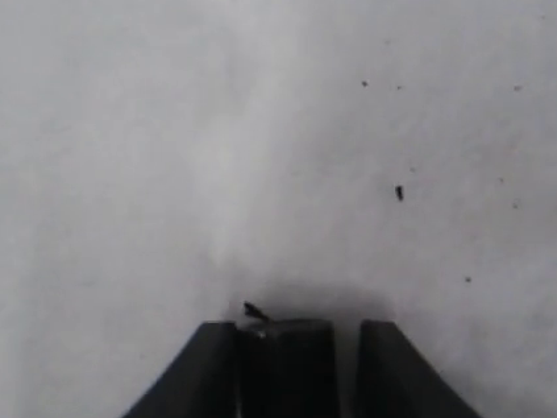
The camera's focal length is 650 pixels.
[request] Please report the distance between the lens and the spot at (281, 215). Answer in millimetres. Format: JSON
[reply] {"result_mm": 128}
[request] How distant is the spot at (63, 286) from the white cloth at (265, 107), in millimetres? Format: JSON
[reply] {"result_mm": 55}
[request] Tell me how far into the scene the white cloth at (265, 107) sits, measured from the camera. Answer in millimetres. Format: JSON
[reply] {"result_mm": 130}
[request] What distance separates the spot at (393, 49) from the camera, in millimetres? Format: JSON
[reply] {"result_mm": 127}
